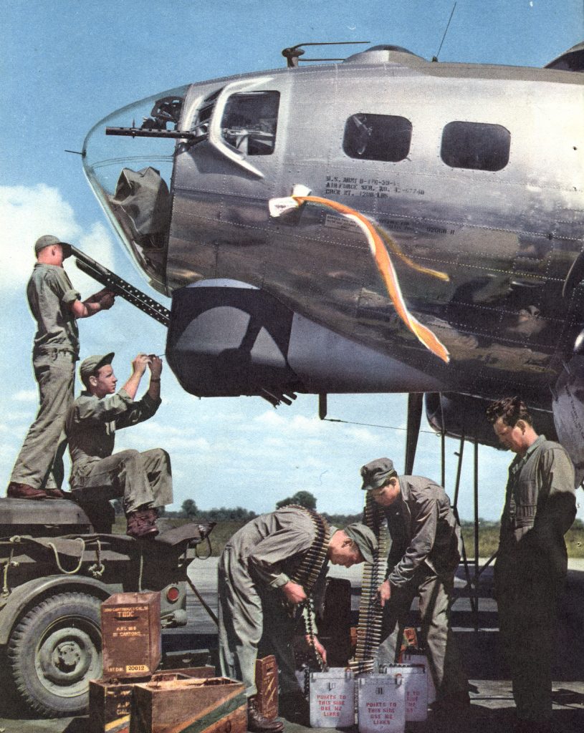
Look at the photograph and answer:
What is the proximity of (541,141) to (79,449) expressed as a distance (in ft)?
17.4

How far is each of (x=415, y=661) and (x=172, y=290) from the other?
4318 millimetres

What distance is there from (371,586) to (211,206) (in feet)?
12.9

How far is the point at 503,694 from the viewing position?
7168 millimetres

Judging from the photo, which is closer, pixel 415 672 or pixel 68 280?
pixel 415 672

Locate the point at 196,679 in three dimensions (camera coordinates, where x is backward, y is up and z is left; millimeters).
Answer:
(-5352, -2135, 649)

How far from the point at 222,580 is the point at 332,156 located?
4.11 m

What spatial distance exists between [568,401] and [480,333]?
1.06 meters

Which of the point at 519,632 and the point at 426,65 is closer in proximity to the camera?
the point at 519,632

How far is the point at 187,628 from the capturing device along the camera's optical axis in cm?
1090

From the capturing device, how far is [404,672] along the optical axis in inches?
244

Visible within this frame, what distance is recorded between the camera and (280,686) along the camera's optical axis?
6711 millimetres

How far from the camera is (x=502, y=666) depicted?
8.56 m

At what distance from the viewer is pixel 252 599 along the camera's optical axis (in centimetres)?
633

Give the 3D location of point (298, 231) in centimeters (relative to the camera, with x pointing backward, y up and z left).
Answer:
(-768, 132, -6)

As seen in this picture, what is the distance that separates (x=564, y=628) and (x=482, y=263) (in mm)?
6345

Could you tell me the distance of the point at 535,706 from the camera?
18.3ft

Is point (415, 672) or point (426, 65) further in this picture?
point (426, 65)

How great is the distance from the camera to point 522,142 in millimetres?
7555

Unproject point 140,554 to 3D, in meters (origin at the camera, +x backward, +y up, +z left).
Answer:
(-6.92, -1.66, 1.33)

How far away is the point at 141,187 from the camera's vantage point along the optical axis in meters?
8.09
